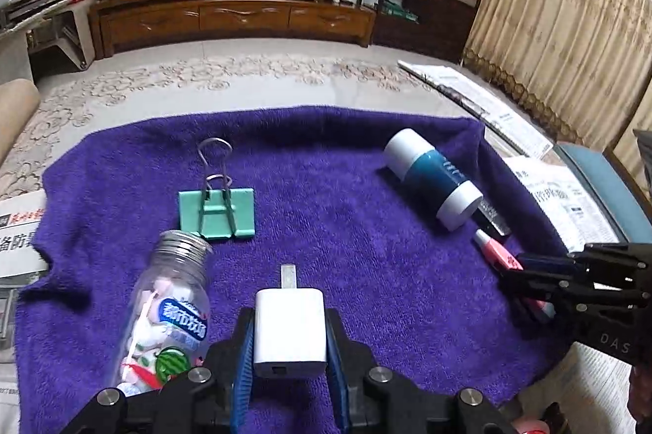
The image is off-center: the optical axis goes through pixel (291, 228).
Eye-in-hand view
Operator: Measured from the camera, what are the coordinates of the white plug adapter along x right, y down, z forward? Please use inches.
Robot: (0.0, 1.0, 4.1)
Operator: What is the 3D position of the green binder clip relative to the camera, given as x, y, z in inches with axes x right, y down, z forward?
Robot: (-1.7, -0.6, 6.4)
